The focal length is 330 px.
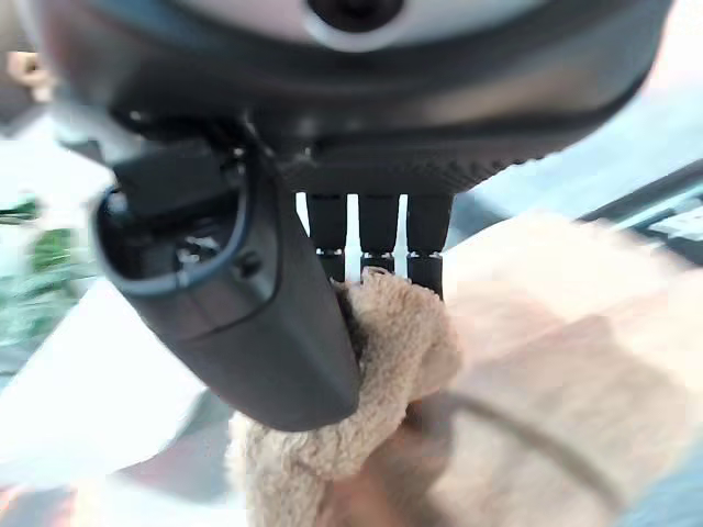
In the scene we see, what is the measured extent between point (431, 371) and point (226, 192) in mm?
81

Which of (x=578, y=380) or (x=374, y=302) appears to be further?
(x=578, y=380)

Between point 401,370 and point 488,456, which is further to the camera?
point 488,456

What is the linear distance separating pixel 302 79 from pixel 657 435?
0.166m

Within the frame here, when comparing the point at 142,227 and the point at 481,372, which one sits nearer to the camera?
the point at 142,227

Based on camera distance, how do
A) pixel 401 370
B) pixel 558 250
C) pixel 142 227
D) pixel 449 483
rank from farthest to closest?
pixel 558 250
pixel 449 483
pixel 401 370
pixel 142 227

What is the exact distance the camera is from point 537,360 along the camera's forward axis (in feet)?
0.482

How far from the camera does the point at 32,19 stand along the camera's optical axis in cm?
4.4

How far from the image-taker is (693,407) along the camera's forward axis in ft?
0.394

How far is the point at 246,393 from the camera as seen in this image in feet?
0.232

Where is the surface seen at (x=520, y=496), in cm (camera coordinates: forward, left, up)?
(12.1, -6.3, -8.2)

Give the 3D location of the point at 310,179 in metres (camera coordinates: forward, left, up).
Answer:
(0.072, 0.008, 0.021)

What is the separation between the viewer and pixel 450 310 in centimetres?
19.2

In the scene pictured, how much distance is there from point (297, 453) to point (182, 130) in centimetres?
8.2

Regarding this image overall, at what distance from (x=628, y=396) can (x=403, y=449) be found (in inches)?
3.75

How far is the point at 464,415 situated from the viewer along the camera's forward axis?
13.8cm

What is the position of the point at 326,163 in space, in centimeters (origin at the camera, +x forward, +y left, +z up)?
(6.2, 0.4, 2.1)

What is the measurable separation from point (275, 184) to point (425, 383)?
0.079 metres

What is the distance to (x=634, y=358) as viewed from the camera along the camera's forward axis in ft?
0.472

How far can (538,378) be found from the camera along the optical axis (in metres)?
0.141

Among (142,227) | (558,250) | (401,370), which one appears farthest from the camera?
(558,250)

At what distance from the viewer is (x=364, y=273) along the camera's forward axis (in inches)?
3.79
